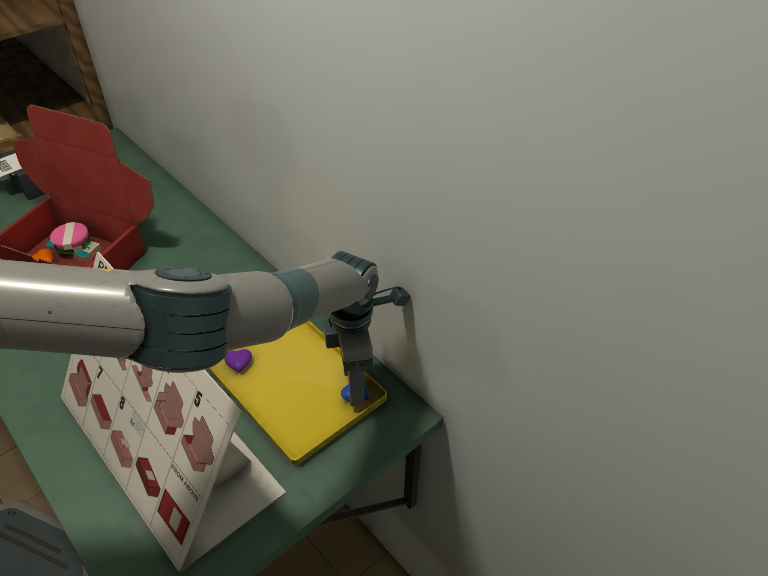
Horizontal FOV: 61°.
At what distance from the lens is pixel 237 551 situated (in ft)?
3.24

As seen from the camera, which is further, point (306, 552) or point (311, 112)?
point (306, 552)

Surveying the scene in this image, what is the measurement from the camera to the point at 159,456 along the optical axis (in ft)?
3.21

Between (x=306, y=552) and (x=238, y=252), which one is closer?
(x=238, y=252)

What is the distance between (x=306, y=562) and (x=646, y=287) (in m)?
1.39

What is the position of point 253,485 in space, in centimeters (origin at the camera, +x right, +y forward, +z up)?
(-21.1, 106.2, -32.0)

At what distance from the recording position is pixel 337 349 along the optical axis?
125.3 centimetres

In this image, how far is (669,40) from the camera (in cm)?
54.4

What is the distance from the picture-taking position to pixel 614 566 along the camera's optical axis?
0.97m

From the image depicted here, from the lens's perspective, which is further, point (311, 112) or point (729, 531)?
point (311, 112)

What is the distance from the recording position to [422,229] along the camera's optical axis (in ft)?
3.10

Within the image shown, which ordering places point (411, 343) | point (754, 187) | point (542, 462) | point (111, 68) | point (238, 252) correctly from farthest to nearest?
point (111, 68)
point (238, 252)
point (411, 343)
point (542, 462)
point (754, 187)

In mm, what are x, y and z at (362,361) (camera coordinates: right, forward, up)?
(-34, 1035, -116)

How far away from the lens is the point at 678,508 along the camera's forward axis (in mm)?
806

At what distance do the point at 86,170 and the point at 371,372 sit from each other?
74.2cm

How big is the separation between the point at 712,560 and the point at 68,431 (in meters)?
1.01

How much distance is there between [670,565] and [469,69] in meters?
0.69

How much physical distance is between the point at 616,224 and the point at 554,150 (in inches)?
3.97

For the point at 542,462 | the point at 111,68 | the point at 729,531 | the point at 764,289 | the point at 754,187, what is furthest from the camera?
the point at 111,68

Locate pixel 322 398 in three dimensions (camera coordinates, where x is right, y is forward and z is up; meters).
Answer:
(-0.111, 1.185, -0.200)

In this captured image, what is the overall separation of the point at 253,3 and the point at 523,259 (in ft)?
1.91

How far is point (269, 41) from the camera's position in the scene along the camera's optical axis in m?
1.02

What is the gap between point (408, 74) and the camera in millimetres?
811
